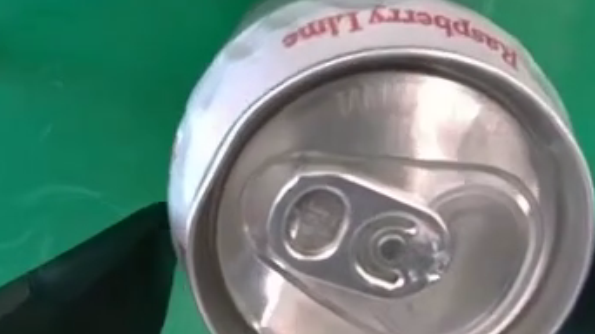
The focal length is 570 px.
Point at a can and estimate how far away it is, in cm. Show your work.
Pixel: (380, 193)
Edges: (185, 265), (569, 130)
Size in pixels = sqrt((569 - 185)^2 + (265 - 130)^2) = 407 px
Real size ≈ 5.9 cm
Distance = focal length * real size / size in pixels = 570 * 5.9 / 407 = 8.3 cm
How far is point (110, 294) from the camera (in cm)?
7.5
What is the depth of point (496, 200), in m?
0.084
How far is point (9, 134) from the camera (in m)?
0.194
